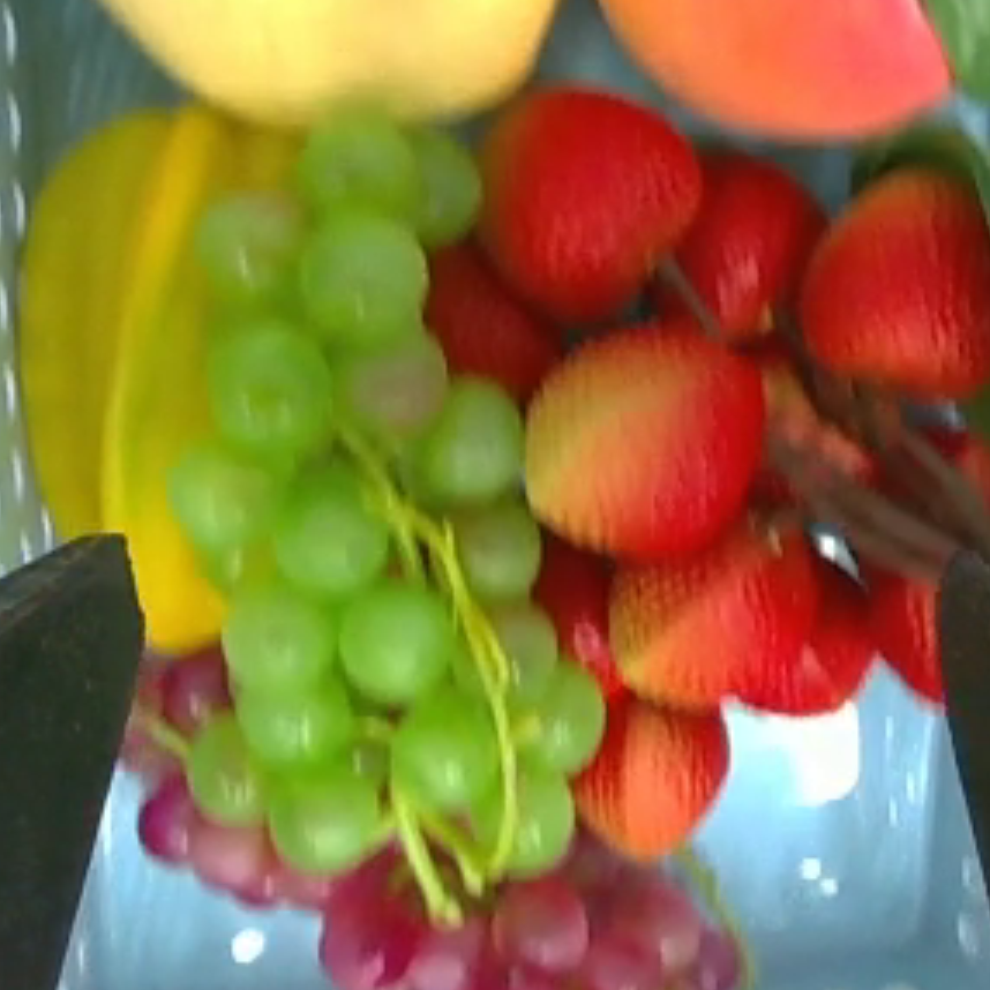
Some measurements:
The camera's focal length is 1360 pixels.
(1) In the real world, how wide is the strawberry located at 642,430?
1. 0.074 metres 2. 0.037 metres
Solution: 2.
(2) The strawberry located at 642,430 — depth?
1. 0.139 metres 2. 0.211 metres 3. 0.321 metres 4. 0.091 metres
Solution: 2.
